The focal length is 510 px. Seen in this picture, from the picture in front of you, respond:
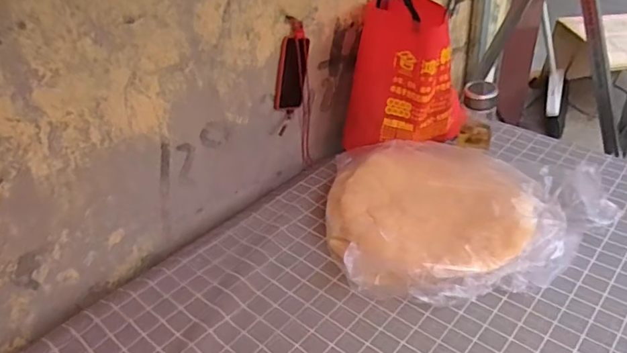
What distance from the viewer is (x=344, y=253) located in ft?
2.816

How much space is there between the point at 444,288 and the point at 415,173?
29.2 cm

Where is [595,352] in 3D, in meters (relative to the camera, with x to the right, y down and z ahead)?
(0.399, 0.249, 0.727)

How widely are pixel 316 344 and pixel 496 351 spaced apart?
0.257 metres

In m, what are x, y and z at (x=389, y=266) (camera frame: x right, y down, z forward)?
(0.123, 0.145, 0.833)

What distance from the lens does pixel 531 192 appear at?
0.930 m

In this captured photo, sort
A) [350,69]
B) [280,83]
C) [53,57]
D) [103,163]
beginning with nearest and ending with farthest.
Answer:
[53,57], [103,163], [280,83], [350,69]

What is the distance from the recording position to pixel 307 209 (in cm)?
101.6

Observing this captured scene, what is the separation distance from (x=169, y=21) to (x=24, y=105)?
26.7 cm

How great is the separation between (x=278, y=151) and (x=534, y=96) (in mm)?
1560

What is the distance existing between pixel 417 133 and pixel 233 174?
0.405 metres

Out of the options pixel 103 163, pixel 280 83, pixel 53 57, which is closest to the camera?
pixel 53 57

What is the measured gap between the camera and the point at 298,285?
0.847 meters

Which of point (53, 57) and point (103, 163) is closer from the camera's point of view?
point (53, 57)

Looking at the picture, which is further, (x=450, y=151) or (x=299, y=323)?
(x=450, y=151)

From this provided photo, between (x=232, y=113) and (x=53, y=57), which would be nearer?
(x=53, y=57)

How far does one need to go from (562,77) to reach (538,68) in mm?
101

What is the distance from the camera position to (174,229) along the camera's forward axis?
3.309 feet

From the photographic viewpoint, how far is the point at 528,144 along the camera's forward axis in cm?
119.4

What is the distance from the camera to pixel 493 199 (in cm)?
94.8

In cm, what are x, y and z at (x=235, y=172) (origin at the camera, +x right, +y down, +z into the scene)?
(-16.3, -0.9, 108.3)

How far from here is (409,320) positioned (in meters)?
0.785

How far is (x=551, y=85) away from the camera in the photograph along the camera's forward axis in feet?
7.019
